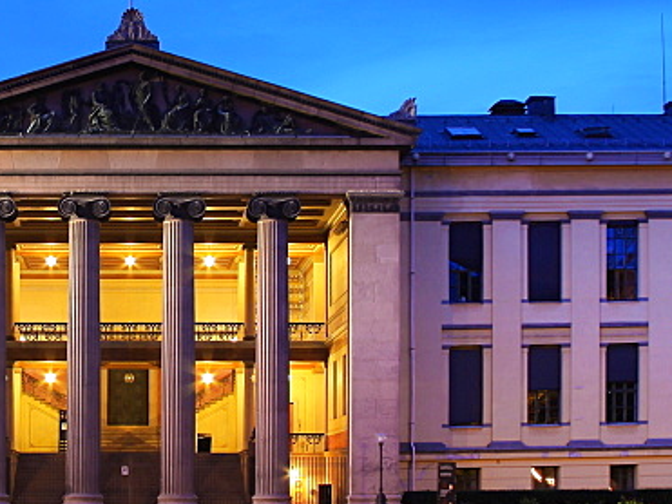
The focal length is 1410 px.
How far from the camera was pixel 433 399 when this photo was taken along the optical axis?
176 feet

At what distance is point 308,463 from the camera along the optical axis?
53.4 metres

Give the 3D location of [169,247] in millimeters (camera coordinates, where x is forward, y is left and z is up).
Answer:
(48935, 5794, 161)

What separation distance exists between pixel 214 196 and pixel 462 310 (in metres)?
10.9

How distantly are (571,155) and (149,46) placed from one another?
16510mm

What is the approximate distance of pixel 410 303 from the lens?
53512 mm

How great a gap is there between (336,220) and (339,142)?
504cm

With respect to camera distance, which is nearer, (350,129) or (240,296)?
(350,129)

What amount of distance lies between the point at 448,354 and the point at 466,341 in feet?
2.70

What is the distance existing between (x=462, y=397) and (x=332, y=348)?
5.39 meters

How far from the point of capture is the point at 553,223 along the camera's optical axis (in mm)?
55008

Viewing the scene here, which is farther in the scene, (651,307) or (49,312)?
(49,312)

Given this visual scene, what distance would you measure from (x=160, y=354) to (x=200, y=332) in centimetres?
328

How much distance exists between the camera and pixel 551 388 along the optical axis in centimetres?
5473

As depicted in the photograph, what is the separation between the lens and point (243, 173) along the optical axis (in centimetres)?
4919

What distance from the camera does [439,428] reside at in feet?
175

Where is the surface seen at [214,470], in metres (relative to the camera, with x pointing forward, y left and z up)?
(53.74, 4.62, -8.34)

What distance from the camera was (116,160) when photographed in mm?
48582

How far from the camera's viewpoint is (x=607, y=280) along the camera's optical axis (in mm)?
55151

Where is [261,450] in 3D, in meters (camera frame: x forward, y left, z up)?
(48.10, 2.53, -6.75)

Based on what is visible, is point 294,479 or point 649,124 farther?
point 649,124
